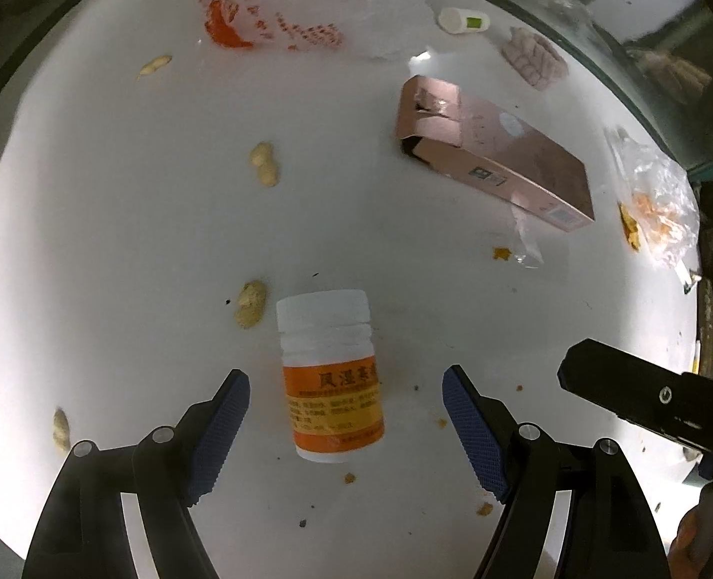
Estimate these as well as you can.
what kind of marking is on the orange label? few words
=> printed Chinese characters
distance camera the white table at (x=123, y=217)
Reply in plain English.
=> The depth of the white table at (x=123, y=217) is 139 mm.
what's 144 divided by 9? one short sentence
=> 144 divided by 9 is 16.
Distance between the white table at (x=123, y=217) and the pink-brown carton at (x=498, y=163) please
Reply in plain English.
=> The segment joining the white table at (x=123, y=217) and the pink-brown carton at (x=498, y=163) has a length of 230 mm.
which is nearer, pixel (x=506, y=210) or pixel (x=185, y=452)
Reply in plain English.
=> Weighing pixel (x=506, y=210) against pixel (x=185, y=452) for camera distance, the nearer is pixel (x=185, y=452).
Please identify which of the white pill bottle at (x=330, y=373) and the pink-brown carton at (x=498, y=163) is nearest the camera. Reply in plain English.
=> Of the white pill bottle at (x=330, y=373) and the pink-brown carton at (x=498, y=163), the shallower in depth is the white pill bottle.
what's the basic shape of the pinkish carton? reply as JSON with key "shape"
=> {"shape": "rectangular box"}
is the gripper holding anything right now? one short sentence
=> No, the gripper's jaws are open and not holding anything.
